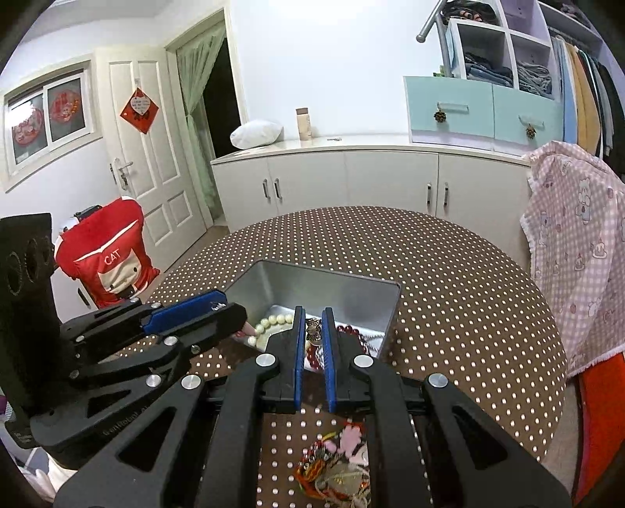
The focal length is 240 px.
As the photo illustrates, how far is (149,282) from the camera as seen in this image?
86.0 cm

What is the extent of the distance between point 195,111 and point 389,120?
190.3cm

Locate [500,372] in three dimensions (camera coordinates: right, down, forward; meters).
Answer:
(0.168, 0.105, 0.146)

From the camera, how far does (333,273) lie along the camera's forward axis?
0.204 m

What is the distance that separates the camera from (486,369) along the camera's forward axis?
0.510 feet

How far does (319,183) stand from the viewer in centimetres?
101.9

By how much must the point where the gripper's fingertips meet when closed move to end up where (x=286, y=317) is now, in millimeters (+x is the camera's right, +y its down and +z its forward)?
(-28, 29, 116)

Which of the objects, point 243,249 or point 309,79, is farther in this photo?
point 309,79

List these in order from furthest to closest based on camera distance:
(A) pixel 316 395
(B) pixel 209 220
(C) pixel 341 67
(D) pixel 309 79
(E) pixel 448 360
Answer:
(B) pixel 209 220 > (D) pixel 309 79 > (C) pixel 341 67 > (E) pixel 448 360 > (A) pixel 316 395

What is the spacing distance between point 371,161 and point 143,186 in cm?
165.5

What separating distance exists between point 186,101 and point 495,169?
238.8 cm

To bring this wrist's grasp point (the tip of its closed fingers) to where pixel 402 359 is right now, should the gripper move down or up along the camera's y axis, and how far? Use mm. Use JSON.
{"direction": "down", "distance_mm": 57}

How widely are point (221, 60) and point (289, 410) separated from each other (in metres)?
2.378

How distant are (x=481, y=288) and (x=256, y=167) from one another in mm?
1092

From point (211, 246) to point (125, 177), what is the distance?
1.533 metres

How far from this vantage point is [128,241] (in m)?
0.765

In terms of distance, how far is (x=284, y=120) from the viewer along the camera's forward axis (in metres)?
1.373

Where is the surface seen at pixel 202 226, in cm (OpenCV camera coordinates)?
(-109.7, -28.7, 222.8)

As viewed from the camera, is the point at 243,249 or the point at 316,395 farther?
the point at 243,249

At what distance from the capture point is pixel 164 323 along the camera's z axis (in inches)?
4.85

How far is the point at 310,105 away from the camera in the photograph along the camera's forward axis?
1.255 m

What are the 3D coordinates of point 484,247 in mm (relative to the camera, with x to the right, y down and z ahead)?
(266, -11, 303)

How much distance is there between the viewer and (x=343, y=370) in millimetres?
78

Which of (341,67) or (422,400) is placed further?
(341,67)

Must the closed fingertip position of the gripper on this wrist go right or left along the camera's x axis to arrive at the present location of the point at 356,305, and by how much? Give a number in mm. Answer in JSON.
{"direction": "right", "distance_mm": 39}

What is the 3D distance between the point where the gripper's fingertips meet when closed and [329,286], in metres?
0.085

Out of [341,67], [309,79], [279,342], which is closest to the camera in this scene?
[279,342]
